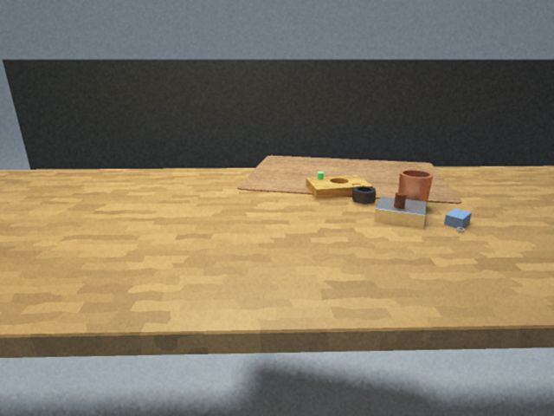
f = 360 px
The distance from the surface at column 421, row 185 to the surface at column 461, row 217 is 8.3 centimetres.
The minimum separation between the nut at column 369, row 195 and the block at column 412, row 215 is 1.8 centimetres.
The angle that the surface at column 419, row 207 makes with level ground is 0 degrees.
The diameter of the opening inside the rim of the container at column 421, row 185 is 4.4 centimetres.
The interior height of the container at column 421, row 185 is 4.8 centimetres.
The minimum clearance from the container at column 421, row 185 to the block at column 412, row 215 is 0.9 centimetres.
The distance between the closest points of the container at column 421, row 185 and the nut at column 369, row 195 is 3.8 centimetres.
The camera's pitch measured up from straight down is 69 degrees.
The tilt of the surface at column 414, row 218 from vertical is 1 degree.
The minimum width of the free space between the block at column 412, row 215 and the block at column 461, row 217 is 2.8 centimetres.
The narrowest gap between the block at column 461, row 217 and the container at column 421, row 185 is 4.8 centimetres.
